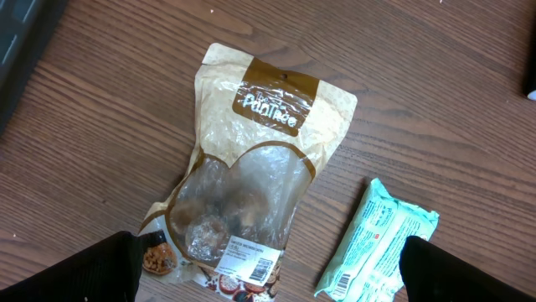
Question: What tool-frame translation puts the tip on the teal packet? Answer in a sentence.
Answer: Expressed in the hand's own frame, the displacement to the teal packet is 9.1 cm to the right, 15.1 cm down and 11.0 cm forward.

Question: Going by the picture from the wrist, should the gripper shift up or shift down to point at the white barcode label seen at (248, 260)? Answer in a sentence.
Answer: As shown by the wrist cam, the gripper reaches the white barcode label seen at (248, 260) in aim by moving down.

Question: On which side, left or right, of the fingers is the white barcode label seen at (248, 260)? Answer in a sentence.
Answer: To bring the tool in line with the white barcode label seen at (248, 260), nudge it left.

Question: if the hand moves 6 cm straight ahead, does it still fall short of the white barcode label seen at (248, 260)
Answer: yes

